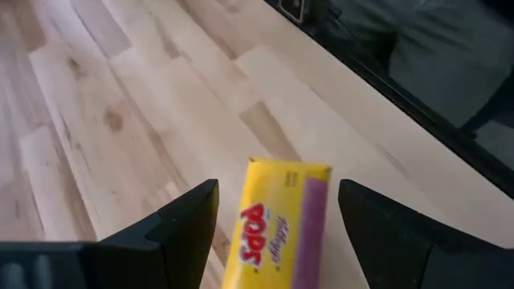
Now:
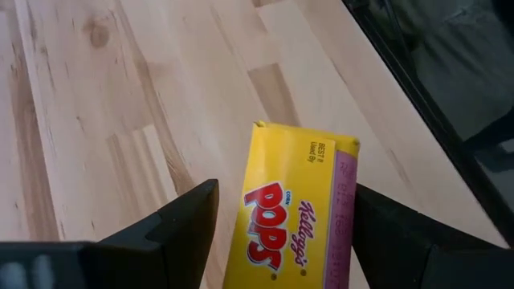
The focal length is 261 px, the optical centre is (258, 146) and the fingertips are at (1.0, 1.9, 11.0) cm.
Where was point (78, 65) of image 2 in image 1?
[105, 150]
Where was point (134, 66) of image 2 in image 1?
[147, 137]
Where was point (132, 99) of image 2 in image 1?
[151, 165]
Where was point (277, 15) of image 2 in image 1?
[252, 61]
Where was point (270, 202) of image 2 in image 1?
[256, 217]
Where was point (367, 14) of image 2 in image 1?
[329, 38]
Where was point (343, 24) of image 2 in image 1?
[311, 52]
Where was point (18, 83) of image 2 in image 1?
[65, 178]
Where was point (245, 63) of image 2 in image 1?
[235, 109]
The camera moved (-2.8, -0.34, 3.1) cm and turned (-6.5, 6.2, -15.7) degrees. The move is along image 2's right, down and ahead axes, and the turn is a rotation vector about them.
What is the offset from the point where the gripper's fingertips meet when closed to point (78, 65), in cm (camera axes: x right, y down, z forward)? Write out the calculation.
In image 1: (105, 150)
Lens distortion: small
Without the rotation = (105, 150) rotated by (6.5, -6.2, 15.7) degrees = (71, 70)
Disparity in x = 71 - 78 = -7 px, too small to triangulate
Estimated depth ≈ 24.4 cm
Right of the camera ≈ -17.1 cm
Down from the camera ≈ -7.7 cm
Offset = (right, down, depth) - fingertips = (-17.1, -7.7, 24.4) - (1.0, 1.9, 11.0) = (-18.1, -9.6, 13.4) cm
Would the fingertips close on that exact spot? no
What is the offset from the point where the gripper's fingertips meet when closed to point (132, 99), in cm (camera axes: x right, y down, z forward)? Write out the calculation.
In image 1: (151, 165)
Lens distortion: small
Without the rotation = (151, 165) rotated by (6.5, -6.2, 15.7) degrees = (119, 101)
Disparity in x = 119 - 132 = -13 px
Pixels from centre = 119 - 258 = -139 px
Depth = (focal length · move right - pixels from centre · move ahead) / disparity = (261 · (-2.8) - (-139) · 3.1) / (-13) = (-730.8 - (-430.9)) / (-13) = -299.9 / (-13) = 23.1 cm
Right of the camera ≈ -11.3 cm
Down from the camera ≈ -4.2 cm
Offset = (right, down, depth) - fingertips = (-11.3, -4.2, 23.1) - (1.0, 1.9, 11.0) = (-12.3, -6.1, 12.1) cm
Would the fingertips close on that exact spot? no
